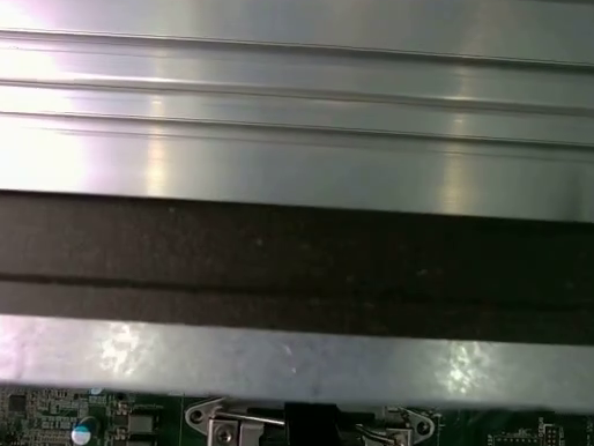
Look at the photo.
Of the surface at (387,320) and the surface at (396,199), which is a longer way from the camera?

the surface at (396,199)

How far is the surface at (218,10) from where the picture was taken?

22.0 cm

Give me the depth of the surface at (557,112).

22.8 cm

Which lies at the greater depth: the surface at (217,160) or the surface at (91,408)?

the surface at (217,160)

